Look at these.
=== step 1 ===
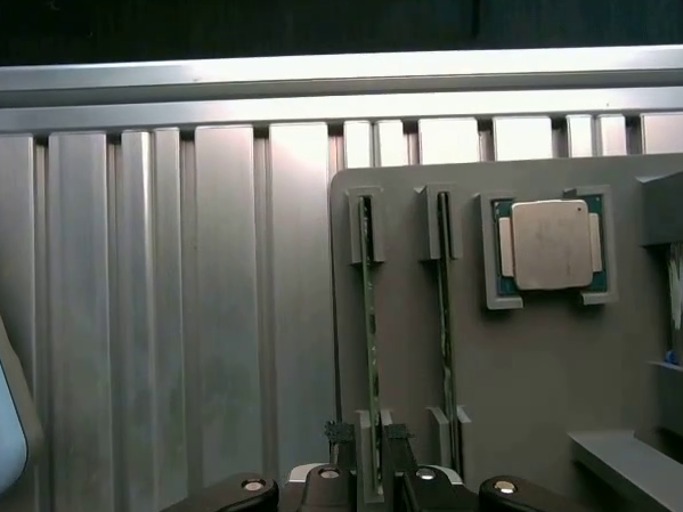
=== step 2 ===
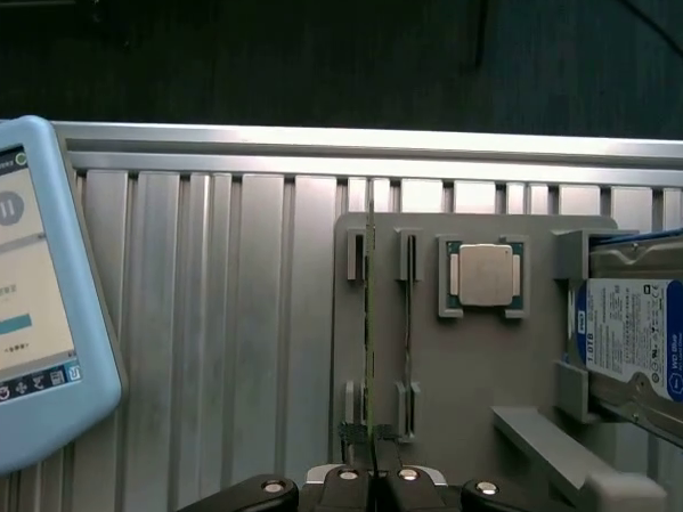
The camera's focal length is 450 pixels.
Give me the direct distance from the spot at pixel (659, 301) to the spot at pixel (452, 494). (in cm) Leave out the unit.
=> 18.7
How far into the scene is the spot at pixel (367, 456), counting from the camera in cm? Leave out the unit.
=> 12.6
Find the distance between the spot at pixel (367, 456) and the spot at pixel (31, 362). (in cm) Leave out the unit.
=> 27.6
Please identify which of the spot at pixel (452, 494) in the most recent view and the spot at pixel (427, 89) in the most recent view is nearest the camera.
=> spot at pixel (452, 494) in the most recent view
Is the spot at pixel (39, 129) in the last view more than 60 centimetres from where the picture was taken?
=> Nope.
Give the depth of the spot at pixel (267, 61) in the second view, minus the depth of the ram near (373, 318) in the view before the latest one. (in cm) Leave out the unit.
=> 97.5
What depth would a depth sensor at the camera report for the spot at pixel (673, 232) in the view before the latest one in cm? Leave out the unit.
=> 20.9
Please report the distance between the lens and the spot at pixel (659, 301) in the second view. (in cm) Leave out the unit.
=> 22.4
